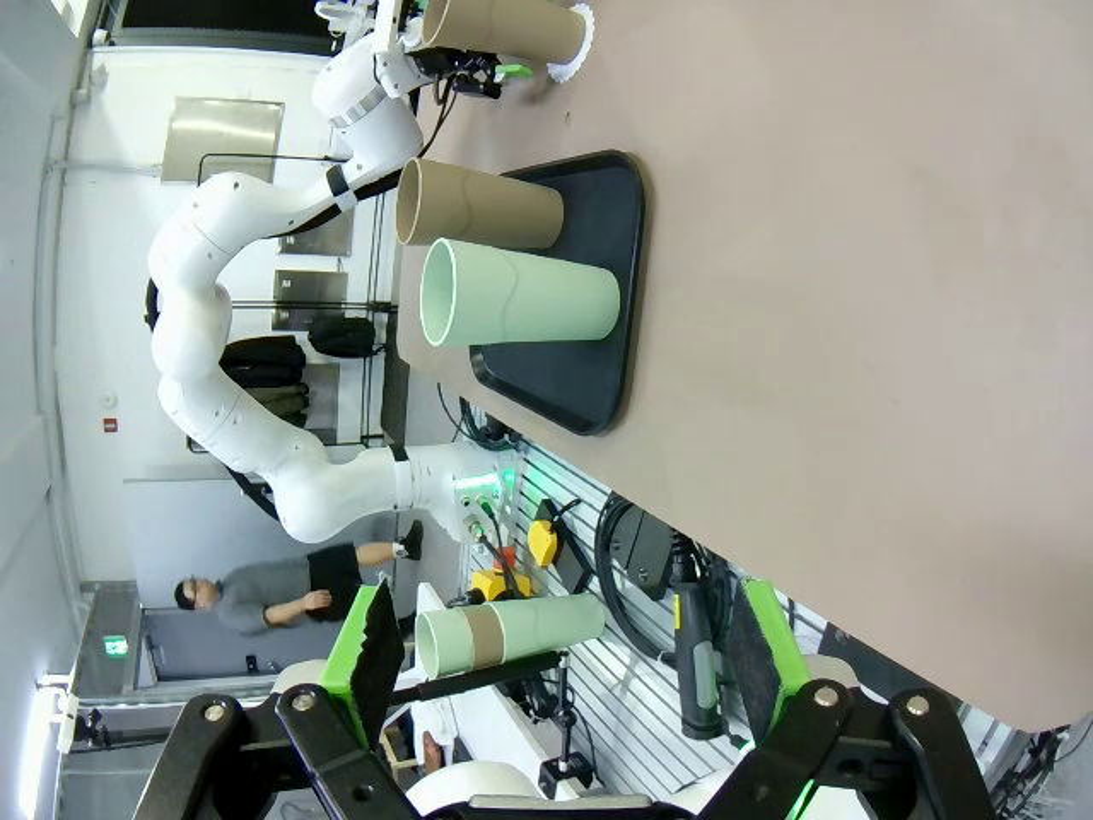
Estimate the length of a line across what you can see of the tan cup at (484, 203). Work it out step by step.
Real span ≈ 17.1 cm
Edge pixels: (396, 200), (562, 207)
Span in the image = √((562 − 396)² + (207 − 200)²) = 166 px
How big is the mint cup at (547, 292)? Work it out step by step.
Real span ≈ 17.3 cm
Edge pixels: (420, 292), (619, 292)
Span in the image = 619 − 420 = 199 px
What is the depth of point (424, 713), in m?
1.338
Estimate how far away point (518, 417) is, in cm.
71.3
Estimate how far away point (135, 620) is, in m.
3.748
